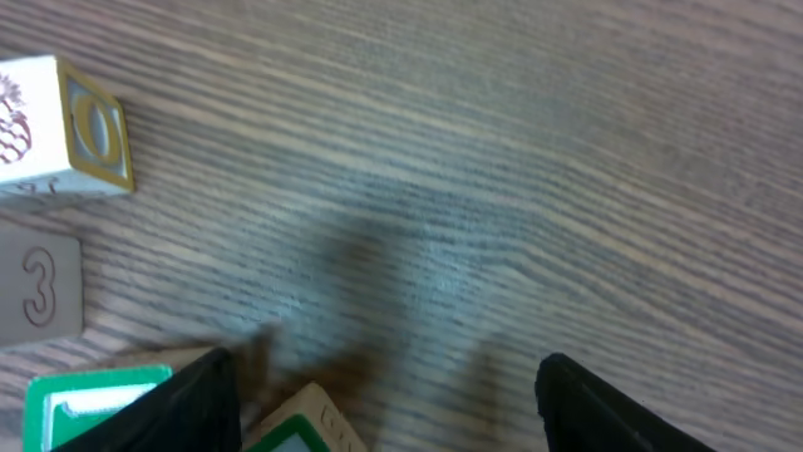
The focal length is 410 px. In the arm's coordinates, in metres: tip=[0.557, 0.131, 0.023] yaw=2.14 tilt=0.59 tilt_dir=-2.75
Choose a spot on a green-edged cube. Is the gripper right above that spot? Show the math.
Green-edged cube: at (299, 432)
Going straight down, the gripper lands at: (386, 354)
Offset right in the picture ≈ -0.022 m
Offset up in the picture ≈ -0.012 m
Picture right, in the arm's axes = (cos(yaw), sin(yaw)) = (cos(2.14), sin(2.14)) = (-0.539, 0.842)
Picture up, in the arm's axes = (-sin(yaw), cos(yaw)) = (-0.842, -0.539)
Move = offset right × picture right + offset up × picture up = -0.022 × (-0.539, 0.842) + (-0.012) × (-0.842, -0.539) = (0.022, -0.012) m
New position = tip + move = (0.557, 0.131) + (0.022, -0.012) = (0.579, 0.119) m
Length of the move = √(0.022² + (-0.012)²) = 0.025 m
Lined up (within 0.02 m)? 0.025 ≥ 0.02, so no
